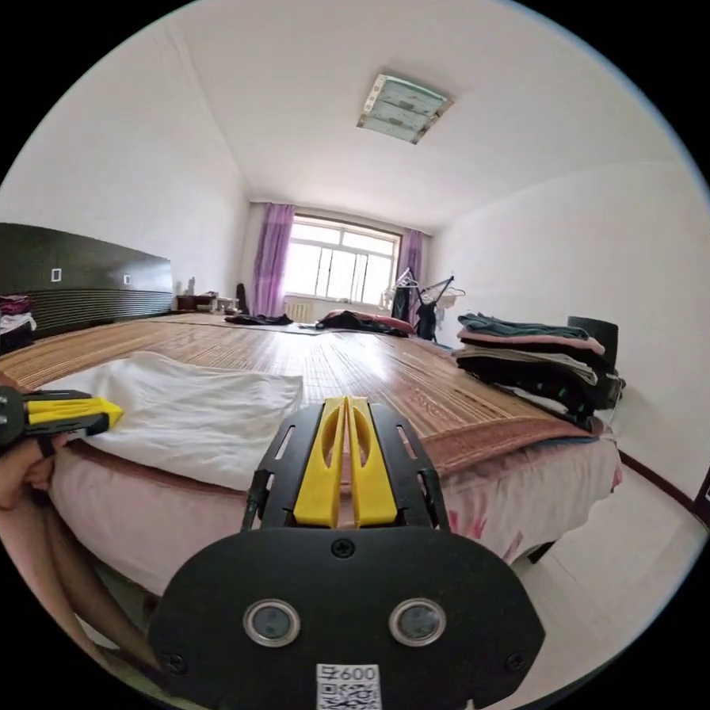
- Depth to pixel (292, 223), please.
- 430.9 cm
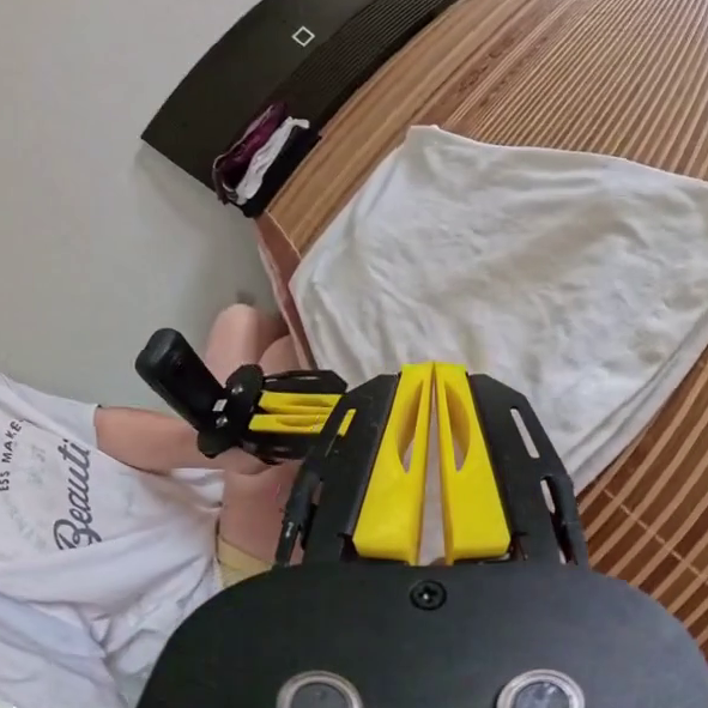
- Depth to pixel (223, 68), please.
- 120.0 cm
